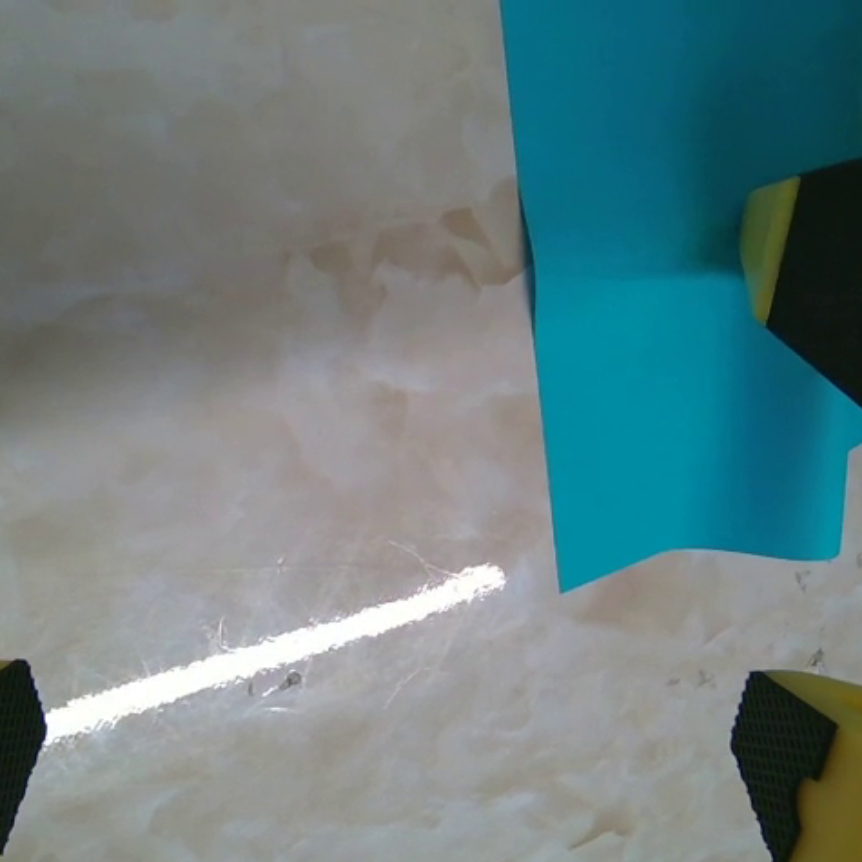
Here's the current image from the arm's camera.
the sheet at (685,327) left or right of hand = right
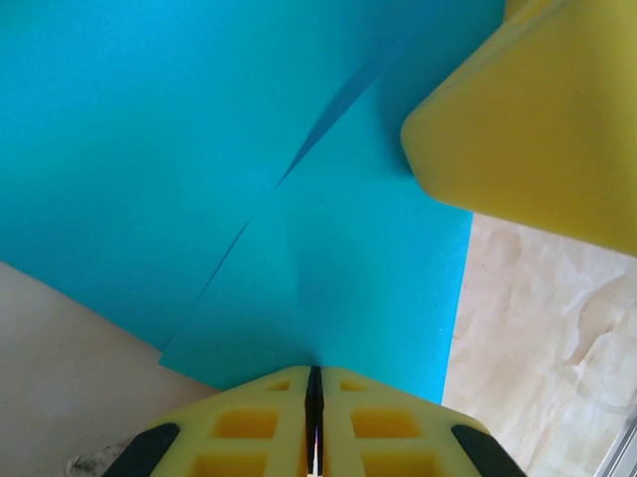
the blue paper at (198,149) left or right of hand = left
